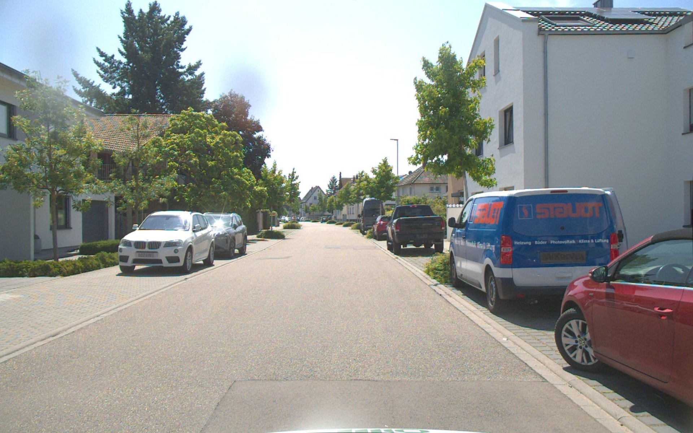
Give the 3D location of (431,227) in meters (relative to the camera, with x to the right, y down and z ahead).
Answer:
(3.10, 0.53, 22.91)

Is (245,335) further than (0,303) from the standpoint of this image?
No

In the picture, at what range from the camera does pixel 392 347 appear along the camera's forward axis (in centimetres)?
694

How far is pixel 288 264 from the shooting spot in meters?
19.0

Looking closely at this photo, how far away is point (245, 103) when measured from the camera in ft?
176

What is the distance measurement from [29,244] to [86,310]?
11927 mm

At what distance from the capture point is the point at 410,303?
33.6ft

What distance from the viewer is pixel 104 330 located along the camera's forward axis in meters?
8.20

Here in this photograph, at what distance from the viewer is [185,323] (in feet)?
28.5

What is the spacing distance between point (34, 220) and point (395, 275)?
13083 mm

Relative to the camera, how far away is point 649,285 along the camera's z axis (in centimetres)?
503

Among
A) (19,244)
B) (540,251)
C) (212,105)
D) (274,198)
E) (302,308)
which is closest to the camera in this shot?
(540,251)

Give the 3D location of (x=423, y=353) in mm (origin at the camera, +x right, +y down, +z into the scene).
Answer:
(791, 1492, 6493)

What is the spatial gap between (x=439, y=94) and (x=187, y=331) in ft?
29.4

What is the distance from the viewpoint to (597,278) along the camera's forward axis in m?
5.16

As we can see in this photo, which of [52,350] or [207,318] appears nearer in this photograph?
[52,350]

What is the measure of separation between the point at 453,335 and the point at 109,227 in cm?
2969

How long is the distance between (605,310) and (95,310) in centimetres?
826

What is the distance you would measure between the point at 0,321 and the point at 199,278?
642cm

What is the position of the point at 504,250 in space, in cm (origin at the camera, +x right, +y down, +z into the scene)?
(228, 54, 872)

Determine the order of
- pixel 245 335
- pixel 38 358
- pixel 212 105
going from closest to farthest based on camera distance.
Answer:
pixel 38 358 → pixel 245 335 → pixel 212 105

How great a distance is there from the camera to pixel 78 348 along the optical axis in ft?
23.0
